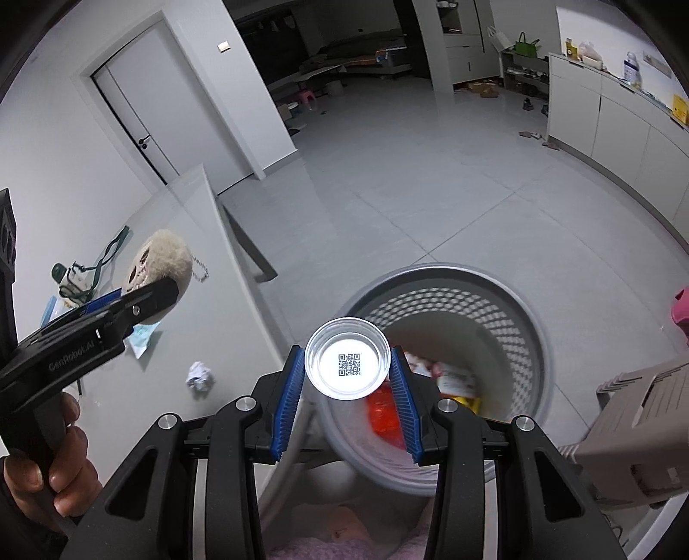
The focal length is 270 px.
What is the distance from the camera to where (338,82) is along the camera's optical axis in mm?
3125

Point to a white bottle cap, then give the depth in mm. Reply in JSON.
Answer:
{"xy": [348, 364], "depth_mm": 123}

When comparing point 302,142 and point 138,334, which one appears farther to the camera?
point 302,142

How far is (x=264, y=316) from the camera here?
0.34 m

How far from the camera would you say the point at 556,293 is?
89.2 cm

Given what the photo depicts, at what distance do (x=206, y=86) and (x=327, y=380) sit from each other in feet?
7.64

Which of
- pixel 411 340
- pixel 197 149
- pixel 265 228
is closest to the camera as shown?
pixel 411 340

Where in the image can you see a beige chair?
(637, 430)

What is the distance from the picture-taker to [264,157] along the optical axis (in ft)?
6.82

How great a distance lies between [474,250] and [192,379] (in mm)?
1215

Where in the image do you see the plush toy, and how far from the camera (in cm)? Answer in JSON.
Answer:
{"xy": [159, 262], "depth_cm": 13.0}

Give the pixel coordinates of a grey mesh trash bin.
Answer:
(448, 310)

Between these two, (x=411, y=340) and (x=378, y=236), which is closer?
(x=411, y=340)

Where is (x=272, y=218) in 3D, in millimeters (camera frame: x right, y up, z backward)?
(-506, 525, -1746)

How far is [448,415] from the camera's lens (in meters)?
0.07

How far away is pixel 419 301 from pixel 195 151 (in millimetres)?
2522

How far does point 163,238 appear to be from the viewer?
13.8 centimetres

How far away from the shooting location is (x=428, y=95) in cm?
245.1

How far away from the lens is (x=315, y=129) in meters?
2.56

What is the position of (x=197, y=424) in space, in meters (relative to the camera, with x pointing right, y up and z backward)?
(-0.047, -0.041, -0.068)

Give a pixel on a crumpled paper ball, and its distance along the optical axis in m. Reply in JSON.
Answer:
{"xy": [200, 377], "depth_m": 0.272}

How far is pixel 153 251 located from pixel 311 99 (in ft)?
15.21
